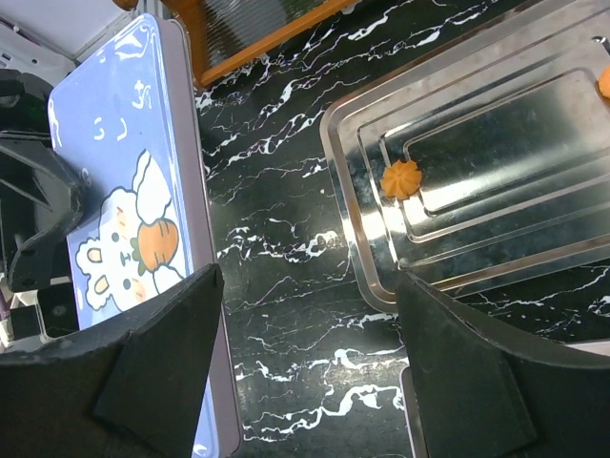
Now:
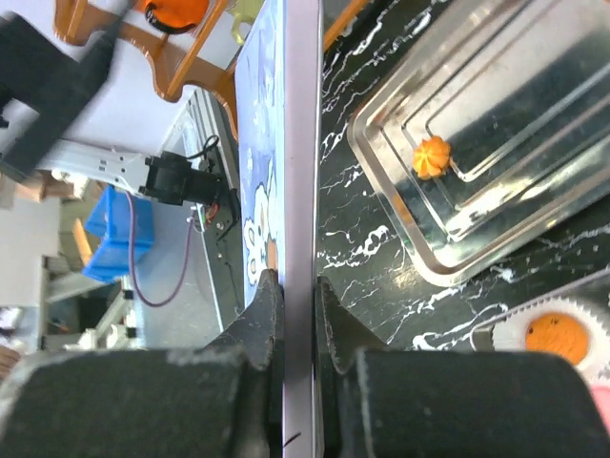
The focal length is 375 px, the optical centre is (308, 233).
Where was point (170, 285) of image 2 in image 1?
hidden
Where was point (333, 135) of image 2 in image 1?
[303, 116]
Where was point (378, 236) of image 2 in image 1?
[326, 240]
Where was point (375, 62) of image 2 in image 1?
[369, 57]
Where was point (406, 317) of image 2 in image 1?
[334, 328]
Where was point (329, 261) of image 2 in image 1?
[265, 249]
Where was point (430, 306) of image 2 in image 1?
[360, 325]
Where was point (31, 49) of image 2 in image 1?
moved
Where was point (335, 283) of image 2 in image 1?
[267, 273]
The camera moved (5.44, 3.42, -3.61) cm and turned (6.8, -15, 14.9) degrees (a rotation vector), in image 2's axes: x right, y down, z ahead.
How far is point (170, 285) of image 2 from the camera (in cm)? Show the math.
Match in image 1: hidden, so can't triangulate
Estimated depth ~ 83.1 cm
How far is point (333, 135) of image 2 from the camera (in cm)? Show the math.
Match in image 1: (303, 116)
Lens distortion: small
Without the rotation = (303, 116) rotated by (-6.8, 15, -14.9) degrees = (376, 154)
Shift in x = 376 - 333 = 43 px
Pixels from centre = 376 - 308 = 68 px
Depth = (focal length * move right - pixels from centre * move ahead) / shift = (375 * 5.44 - 68 * (-3.61)) / 43 = (2040 - (-245.48)) / 43 = 2285.48 / 43 = 53.2 cm
